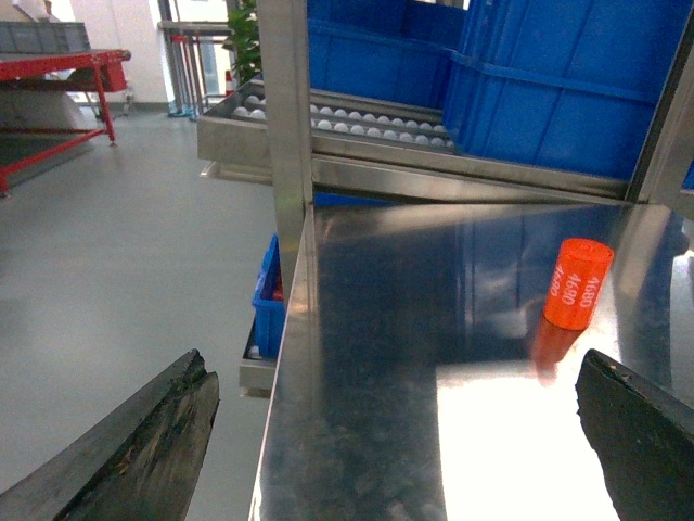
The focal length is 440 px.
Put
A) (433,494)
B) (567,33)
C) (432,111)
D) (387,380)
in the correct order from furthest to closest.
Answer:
1. (432,111)
2. (567,33)
3. (387,380)
4. (433,494)

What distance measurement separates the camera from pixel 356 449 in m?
0.32

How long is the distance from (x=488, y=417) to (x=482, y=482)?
60 millimetres

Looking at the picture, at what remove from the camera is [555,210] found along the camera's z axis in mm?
728

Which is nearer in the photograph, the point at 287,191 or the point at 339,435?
the point at 339,435

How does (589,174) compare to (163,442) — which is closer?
(163,442)

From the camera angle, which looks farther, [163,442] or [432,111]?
[432,111]

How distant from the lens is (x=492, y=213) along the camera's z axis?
0.71 meters

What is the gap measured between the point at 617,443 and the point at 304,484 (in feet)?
0.83

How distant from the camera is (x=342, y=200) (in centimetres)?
77.8

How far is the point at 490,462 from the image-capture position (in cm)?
31.3

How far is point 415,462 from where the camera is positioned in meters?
0.31

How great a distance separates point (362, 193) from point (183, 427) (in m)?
0.70

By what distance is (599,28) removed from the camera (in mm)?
703

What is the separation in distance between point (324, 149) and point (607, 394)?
2.343 feet

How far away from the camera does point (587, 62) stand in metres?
0.73

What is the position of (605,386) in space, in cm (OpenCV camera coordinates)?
(5.2, 2.4, 9.0)

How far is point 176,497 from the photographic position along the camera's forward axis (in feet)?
0.28

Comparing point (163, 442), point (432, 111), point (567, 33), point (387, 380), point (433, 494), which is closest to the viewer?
point (163, 442)

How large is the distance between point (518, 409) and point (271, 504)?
8.12 inches

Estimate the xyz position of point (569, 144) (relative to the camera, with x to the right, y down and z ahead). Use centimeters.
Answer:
(39.6, -23.2, 80.0)

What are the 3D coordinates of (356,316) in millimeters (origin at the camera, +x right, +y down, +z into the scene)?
(1, 49, 468)

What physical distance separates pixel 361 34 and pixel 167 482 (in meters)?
1.20
